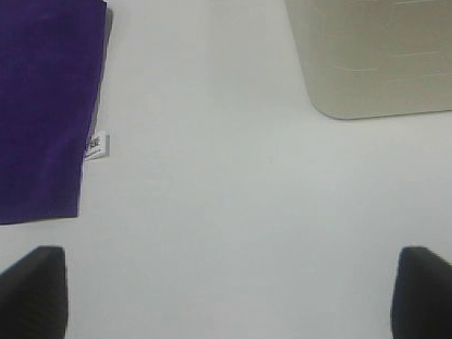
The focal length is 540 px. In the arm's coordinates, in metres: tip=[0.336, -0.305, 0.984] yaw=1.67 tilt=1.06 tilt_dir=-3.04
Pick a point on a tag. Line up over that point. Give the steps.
Tag: at (98, 145)
Spot straight below the gripper: below the image
Offset right in the image ≈ -0.106 m
Offset up in the image ≈ 0.241 m
Image right, in the arm's axes = (cos(yaw), sin(yaw)) = (cos(1.67), sin(1.67)) = (-0.099, 0.995)
Image up, in the arm's axes = (-sin(yaw), cos(yaw)) = (-0.995, -0.099)
Move = offset right * image right + offset up * image up = -0.106 * (-0.099, 0.995) + 0.241 * (-0.995, -0.099) = (-0.229, -0.129) m
New position = tip + move = (0.336, -0.305) + (-0.229, -0.129) = (0.107, -0.434) m
Distance to move = sqrt((-0.229)^2 + (-0.129)^2) = 0.263 m
Lined up before the move (within 0.02 m)? 0.263 >= 0.02, so no
